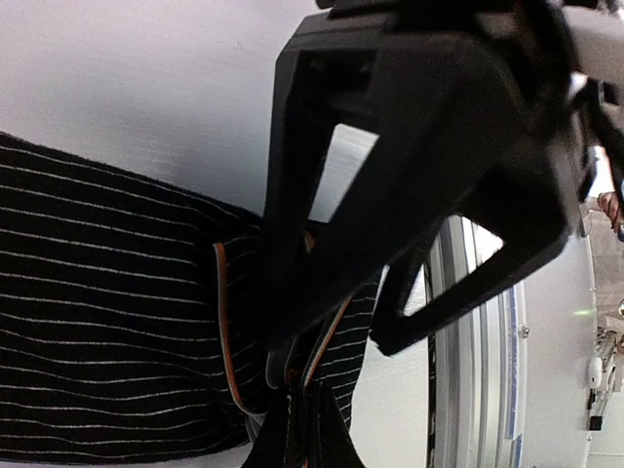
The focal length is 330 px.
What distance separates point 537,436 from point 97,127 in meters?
0.39

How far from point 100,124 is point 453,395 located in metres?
0.23

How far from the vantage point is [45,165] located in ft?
0.25

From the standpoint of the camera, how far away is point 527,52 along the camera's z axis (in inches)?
2.06

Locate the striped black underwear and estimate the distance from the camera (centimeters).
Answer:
[107,322], 8.0 centimeters

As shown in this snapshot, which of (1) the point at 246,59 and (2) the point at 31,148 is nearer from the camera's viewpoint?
(2) the point at 31,148

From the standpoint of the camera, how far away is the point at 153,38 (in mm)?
113

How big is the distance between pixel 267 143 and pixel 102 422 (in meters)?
0.12

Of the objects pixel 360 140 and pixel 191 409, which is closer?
pixel 191 409

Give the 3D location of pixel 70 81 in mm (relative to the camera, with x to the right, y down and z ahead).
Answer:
(-84, -53, 92)

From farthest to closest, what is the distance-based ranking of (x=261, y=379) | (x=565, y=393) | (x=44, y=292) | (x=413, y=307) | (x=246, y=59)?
1. (x=565, y=393)
2. (x=413, y=307)
3. (x=246, y=59)
4. (x=261, y=379)
5. (x=44, y=292)

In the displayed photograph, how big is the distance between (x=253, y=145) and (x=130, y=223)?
0.06m

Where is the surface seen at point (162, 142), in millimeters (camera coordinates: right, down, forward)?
(-50, -30, 108)

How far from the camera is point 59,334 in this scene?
0.236ft

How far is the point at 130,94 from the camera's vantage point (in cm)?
10.4

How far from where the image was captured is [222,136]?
12.3 centimetres

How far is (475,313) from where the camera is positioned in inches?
6.95

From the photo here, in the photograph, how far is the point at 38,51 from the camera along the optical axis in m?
0.09
